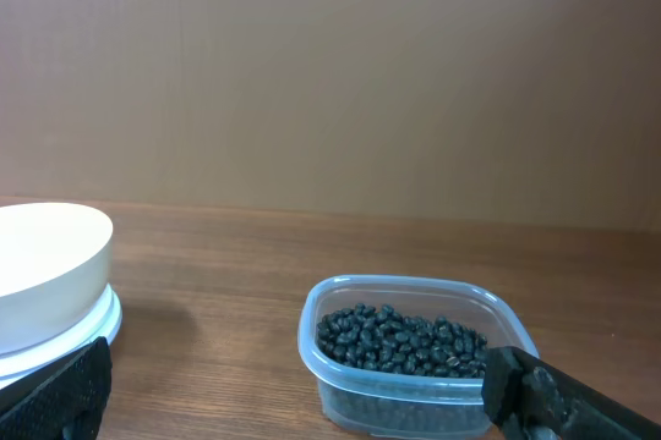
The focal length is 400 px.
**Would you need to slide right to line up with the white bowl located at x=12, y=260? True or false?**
False.

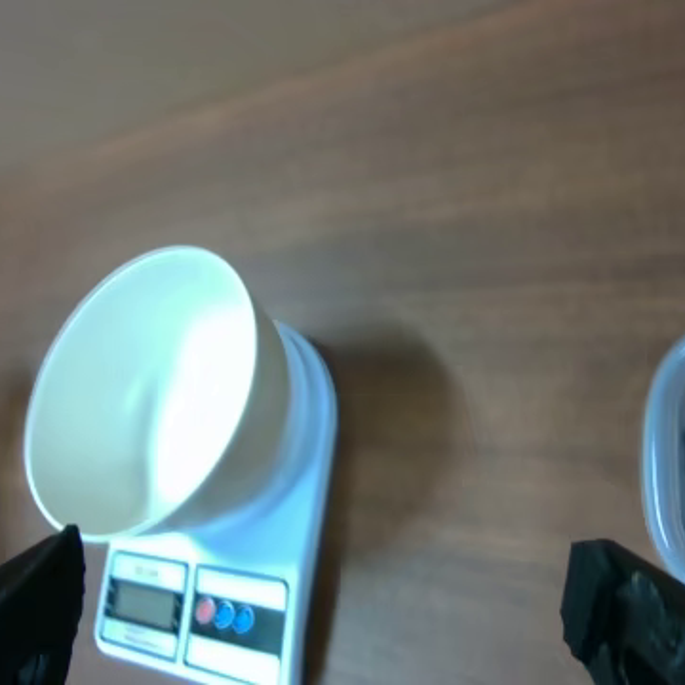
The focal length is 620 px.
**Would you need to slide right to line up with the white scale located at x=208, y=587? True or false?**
False.

